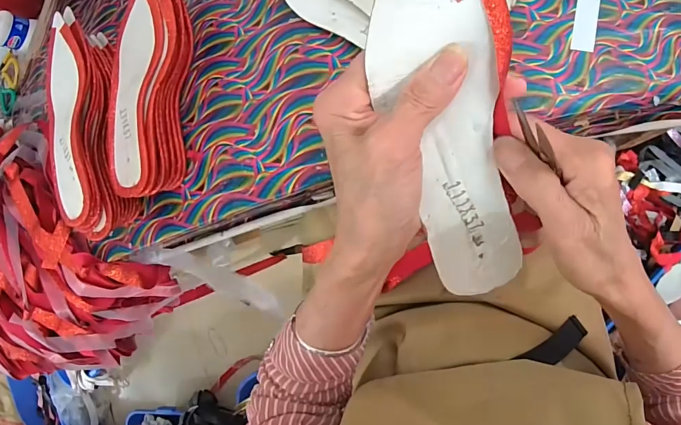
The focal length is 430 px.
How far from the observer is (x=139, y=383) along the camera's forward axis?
1.471 metres

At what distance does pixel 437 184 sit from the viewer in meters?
0.236

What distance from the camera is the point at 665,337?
0.222 metres

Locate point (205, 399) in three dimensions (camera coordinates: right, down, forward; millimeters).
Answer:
(-408, 508, 1082)

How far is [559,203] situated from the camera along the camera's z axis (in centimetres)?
18.8

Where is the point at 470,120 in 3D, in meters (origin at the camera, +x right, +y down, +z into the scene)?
(0.069, -0.052, 0.221)

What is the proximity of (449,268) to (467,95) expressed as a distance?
113 millimetres

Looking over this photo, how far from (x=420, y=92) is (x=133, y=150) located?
0.333 m

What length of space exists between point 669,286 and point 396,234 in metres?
1.008

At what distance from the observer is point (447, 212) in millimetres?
243

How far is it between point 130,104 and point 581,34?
46.4cm

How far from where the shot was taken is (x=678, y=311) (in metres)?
0.773

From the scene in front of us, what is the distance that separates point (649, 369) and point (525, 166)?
0.207 meters

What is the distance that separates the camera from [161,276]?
58.0cm

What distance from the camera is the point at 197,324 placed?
51.79 inches

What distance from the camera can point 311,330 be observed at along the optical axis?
11.38 inches

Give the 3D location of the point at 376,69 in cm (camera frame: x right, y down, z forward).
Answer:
(1.6, -7.2, 20.5)
